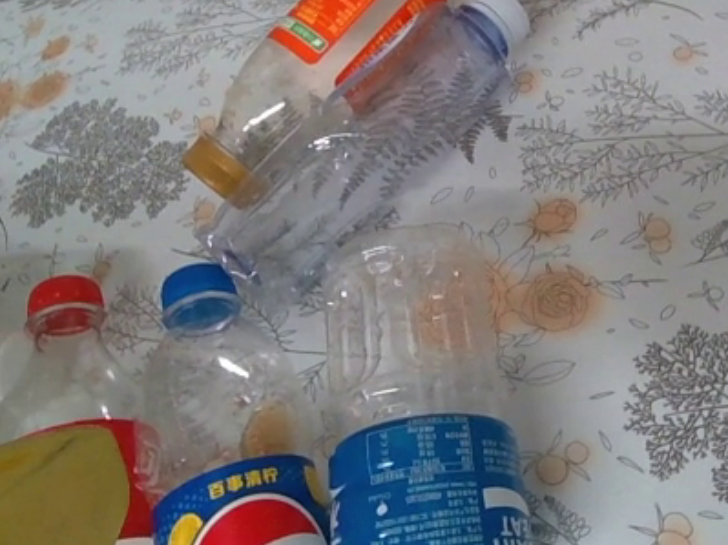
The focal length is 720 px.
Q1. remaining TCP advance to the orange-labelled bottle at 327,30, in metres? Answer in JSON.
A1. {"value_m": 0.266}

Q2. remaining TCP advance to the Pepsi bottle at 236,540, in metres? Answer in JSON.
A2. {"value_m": 0.083}

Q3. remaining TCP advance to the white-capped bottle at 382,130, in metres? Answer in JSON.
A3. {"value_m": 0.258}

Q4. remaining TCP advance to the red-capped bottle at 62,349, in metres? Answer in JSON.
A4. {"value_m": 0.178}

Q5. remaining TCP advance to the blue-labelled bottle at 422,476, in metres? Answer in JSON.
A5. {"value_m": 0.086}

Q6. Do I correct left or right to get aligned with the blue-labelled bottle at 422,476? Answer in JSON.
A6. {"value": "left"}

